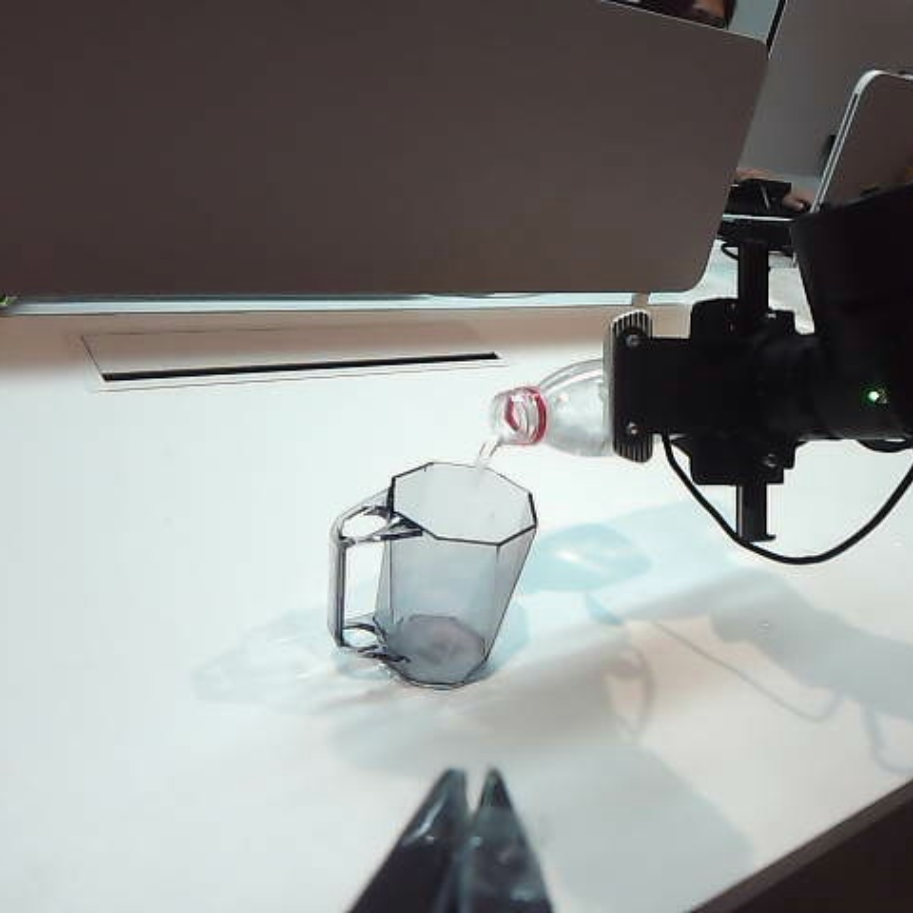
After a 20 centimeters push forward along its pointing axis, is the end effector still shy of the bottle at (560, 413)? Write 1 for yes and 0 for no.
1

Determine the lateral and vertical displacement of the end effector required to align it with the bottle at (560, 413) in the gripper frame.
0.8 centimeters to the right, 13.8 centimeters down

